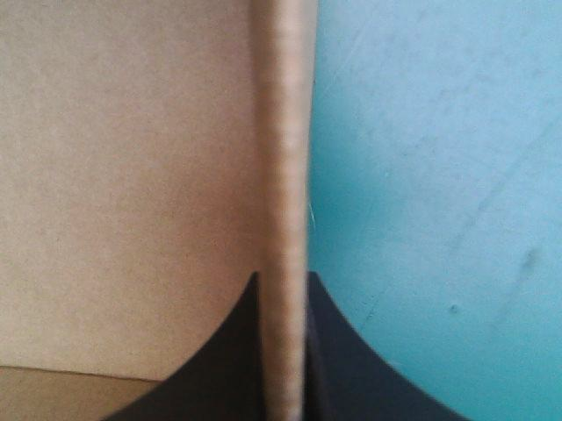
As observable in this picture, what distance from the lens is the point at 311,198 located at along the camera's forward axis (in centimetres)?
18.5

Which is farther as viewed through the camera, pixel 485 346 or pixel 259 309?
pixel 485 346

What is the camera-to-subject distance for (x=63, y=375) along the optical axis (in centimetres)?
19.6

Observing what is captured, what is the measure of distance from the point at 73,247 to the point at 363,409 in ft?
0.501

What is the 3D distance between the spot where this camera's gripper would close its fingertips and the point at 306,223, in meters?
0.067

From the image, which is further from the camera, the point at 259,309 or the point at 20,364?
the point at 20,364

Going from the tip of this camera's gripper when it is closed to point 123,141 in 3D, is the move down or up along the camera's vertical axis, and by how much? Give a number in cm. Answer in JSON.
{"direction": "up", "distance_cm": 5.1}

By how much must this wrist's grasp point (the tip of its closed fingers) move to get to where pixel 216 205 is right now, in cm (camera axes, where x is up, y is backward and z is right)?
(2.6, -5.0, -2.7)

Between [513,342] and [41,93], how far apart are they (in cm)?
22.0

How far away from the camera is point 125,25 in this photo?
15.5 centimetres

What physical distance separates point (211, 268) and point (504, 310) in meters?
0.128

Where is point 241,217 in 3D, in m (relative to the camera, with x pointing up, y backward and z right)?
(-0.011, -0.174, -0.015)

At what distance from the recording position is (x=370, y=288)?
0.635 ft

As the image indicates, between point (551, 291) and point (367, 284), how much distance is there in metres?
0.078

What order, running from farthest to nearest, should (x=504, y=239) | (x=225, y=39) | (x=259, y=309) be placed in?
(x=504, y=239) → (x=225, y=39) → (x=259, y=309)

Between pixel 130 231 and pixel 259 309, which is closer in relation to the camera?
pixel 259 309

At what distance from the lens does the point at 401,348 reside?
7.84 inches

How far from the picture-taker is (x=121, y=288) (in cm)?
18.4

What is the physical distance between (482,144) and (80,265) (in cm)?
17.1

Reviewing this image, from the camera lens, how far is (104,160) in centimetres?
16.8

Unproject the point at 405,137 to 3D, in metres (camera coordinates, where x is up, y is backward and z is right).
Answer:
(0.021, -0.176, 0.051)

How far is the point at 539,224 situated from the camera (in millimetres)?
181

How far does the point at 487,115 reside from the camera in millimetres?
171

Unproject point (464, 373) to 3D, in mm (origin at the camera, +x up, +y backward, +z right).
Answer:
(-83, -199, 84)

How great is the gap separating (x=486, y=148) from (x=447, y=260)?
5.0 centimetres

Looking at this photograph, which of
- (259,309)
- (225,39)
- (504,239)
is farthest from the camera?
(504,239)

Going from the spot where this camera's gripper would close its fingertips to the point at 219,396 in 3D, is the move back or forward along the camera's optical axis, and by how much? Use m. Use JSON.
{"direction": "back", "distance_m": 0.058}
